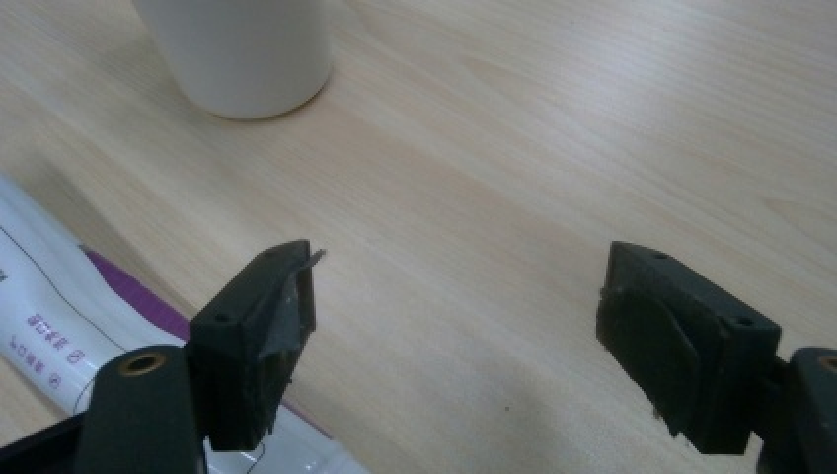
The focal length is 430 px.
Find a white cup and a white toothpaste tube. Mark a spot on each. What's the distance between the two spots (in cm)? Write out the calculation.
White cup: pixel (241, 46), depth ≈ 16.0 cm
White toothpaste tube: pixel (81, 315), depth ≈ 11.3 cm
Difference in the image plane ≈ 9.5 cm
Depth difference = 16.0 - 11.3 = 4.7 cm
Distance = sqrt(difference in the image plane^2 + depth difference^2) = sqrt(9.5^2 + 4.7^2) = 10.6 cm
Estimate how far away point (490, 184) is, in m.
0.17
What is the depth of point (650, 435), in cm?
12.7
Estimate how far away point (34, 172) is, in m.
0.17
